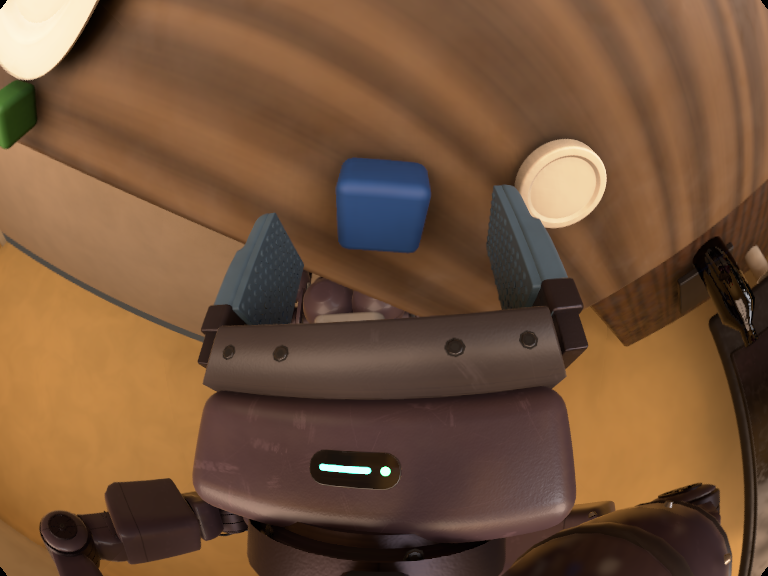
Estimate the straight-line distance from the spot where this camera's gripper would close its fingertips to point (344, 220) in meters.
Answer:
0.021

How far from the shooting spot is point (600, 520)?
77mm

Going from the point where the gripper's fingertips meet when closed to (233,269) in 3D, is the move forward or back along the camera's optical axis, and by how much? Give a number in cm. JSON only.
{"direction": "back", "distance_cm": 2.7}

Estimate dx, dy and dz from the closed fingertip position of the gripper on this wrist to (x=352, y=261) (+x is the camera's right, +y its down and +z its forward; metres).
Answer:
(-0.023, 0.009, 0.074)

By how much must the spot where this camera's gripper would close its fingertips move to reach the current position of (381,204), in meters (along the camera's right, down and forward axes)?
(-0.002, -0.010, -0.004)

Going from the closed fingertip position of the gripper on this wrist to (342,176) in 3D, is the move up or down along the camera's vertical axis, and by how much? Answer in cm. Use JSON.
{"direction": "up", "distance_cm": 2.3}

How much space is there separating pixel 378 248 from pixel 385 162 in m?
0.044

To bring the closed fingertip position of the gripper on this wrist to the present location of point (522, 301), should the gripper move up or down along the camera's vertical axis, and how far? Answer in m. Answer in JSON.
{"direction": "down", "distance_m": 0.032}

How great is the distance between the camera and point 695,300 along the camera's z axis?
47.6 cm

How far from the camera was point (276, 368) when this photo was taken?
0.218 ft

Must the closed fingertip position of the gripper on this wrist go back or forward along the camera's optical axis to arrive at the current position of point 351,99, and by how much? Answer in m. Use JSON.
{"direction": "back", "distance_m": 0.019}

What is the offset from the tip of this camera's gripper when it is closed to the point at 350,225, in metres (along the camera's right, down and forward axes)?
(-0.017, -0.003, 0.007)

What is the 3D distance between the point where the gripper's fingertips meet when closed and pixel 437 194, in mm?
46

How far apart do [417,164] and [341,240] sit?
0.055 m

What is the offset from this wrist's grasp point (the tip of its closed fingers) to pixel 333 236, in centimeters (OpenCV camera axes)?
(-3.4, -0.6, 5.4)

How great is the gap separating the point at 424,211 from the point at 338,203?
0.040 meters

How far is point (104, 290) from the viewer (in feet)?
5.568

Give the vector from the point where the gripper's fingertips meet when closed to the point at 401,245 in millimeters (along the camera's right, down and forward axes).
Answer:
(8, 6, 17)

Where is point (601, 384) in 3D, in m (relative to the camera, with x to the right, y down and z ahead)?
(0.911, 0.404, 0.907)

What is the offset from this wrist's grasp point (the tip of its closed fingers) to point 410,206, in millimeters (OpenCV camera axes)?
(11, -9, -4)
